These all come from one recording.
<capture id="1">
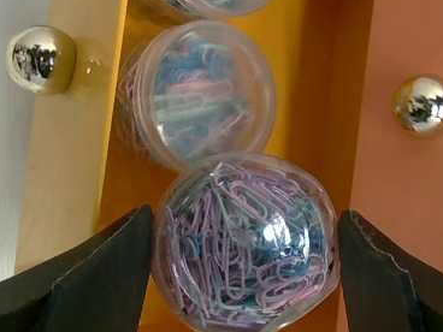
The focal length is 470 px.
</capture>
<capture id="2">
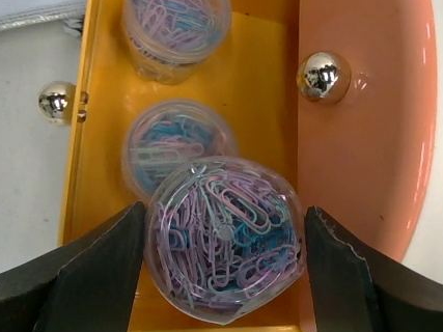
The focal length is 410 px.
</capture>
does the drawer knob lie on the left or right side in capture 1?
left
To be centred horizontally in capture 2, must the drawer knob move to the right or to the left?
left
